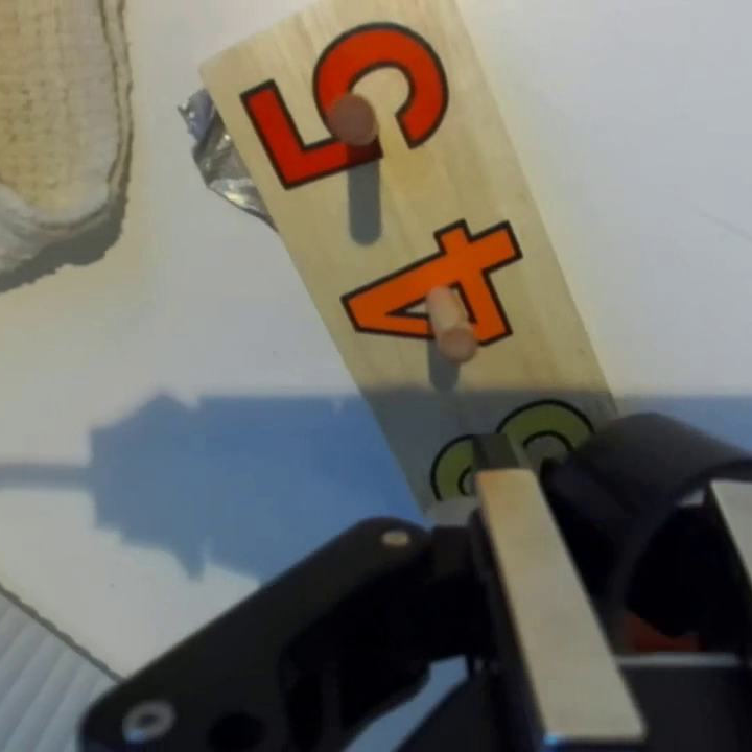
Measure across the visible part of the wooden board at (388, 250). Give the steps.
Actual size ~ 5.3 cm
Edge pixels: (307, 288), (526, 186)
Apparent size = sqrt((526 - 307)**2 + (288 - 186)**2) = 242 px
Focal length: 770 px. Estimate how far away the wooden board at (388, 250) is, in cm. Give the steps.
Depth = focal length * actual size / apparent size = 770 * 5.3 / 242 = 16.9 cm
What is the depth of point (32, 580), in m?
0.209
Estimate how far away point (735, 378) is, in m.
0.191
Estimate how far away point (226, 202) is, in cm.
17.9
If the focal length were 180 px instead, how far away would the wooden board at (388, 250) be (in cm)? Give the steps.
Depth = focal length * actual size / apparent size = 180 * 5.3 / 242 = 3.9 cm
